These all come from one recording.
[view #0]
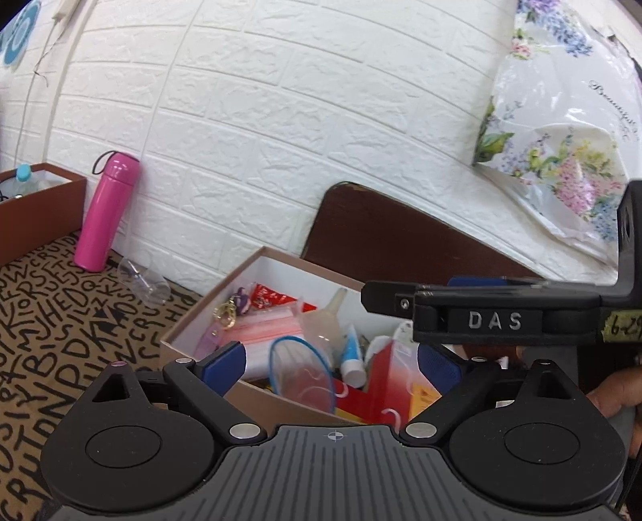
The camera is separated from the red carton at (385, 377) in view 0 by 28.0 cm.
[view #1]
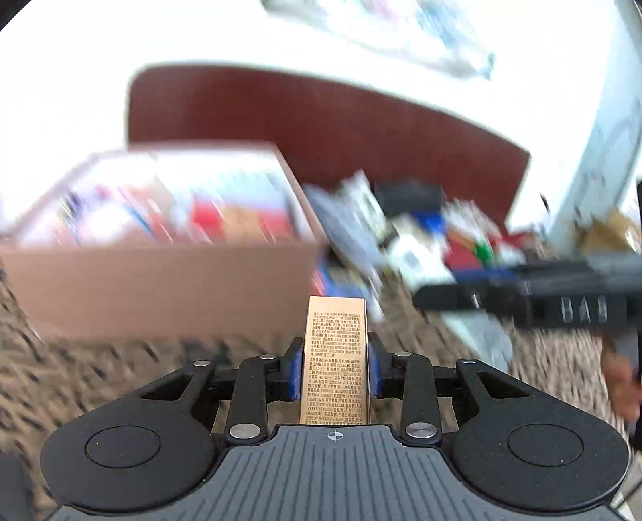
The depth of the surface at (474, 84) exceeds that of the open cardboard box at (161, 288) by 26.9 cm.
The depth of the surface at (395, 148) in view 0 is 38.8 cm.
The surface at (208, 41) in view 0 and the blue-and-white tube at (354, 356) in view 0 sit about 51.5 cm from each other.
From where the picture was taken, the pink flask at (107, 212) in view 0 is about 36.6 cm away.
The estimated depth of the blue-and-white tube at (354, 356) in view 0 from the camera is 35.8 cm.
